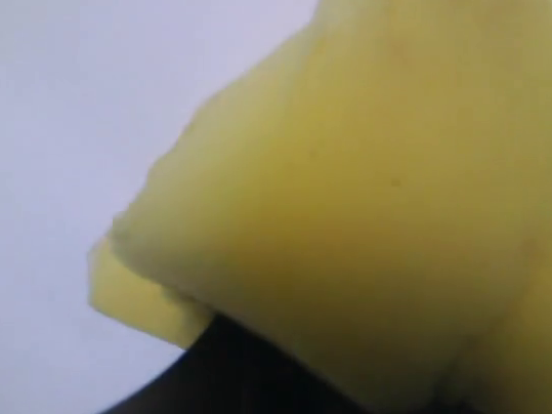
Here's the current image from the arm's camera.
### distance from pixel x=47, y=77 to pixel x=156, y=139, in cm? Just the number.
2.9

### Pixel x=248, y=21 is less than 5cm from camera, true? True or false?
False.

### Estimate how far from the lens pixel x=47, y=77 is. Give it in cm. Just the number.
11.6

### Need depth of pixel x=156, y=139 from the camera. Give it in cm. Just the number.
11.5

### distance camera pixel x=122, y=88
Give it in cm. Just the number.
11.1

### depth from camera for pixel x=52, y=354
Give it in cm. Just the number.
18.3

